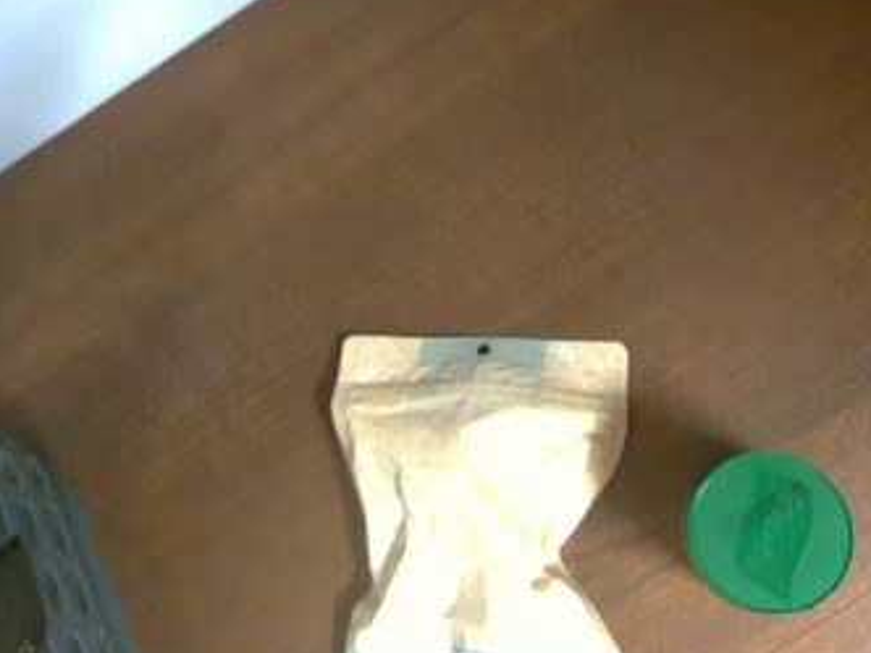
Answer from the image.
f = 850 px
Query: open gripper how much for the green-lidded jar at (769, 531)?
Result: 6.5 centimeters.
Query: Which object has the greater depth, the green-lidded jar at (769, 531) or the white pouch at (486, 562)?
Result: The white pouch.
